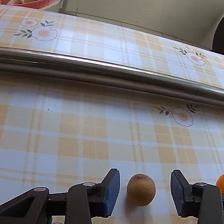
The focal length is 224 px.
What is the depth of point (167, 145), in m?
0.248
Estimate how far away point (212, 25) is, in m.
1.425
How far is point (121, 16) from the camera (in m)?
1.277
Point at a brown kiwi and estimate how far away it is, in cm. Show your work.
Position in the image: (141, 189)
Edges: (126, 190), (155, 190)
Apparent size = 155 - 126 = 29 px
True size ≈ 2.5 cm
Depth = focal length * true size / apparent size = 224 * 2.5 / 29 = 19.3 cm
